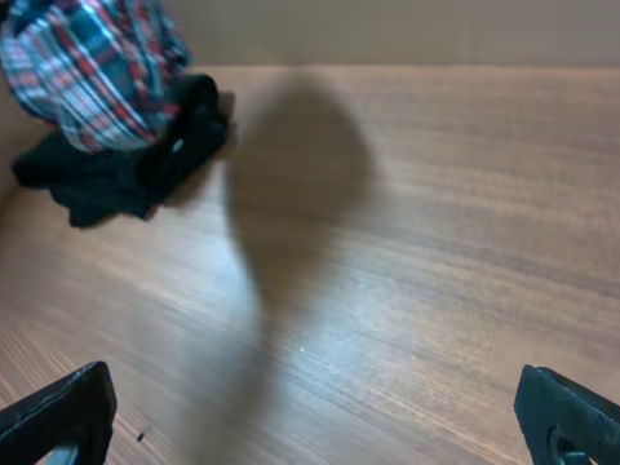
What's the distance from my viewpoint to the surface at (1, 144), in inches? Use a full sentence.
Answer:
The depth of the surface at (1, 144) is 32.7in.
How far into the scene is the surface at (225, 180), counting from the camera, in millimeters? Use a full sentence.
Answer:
In this image, the depth of the surface at (225, 180) is roughly 578mm.
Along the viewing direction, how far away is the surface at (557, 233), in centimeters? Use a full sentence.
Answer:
The camera sees the surface at (557, 233) at a depth of 35.5cm.
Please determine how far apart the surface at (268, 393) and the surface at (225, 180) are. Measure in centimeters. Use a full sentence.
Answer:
The real-world distance between the surface at (268, 393) and the surface at (225, 180) is approximately 29.2cm.
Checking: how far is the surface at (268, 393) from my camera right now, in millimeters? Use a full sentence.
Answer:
The range from the camera to the surface at (268, 393) is 413mm.
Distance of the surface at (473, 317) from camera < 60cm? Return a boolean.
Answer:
true
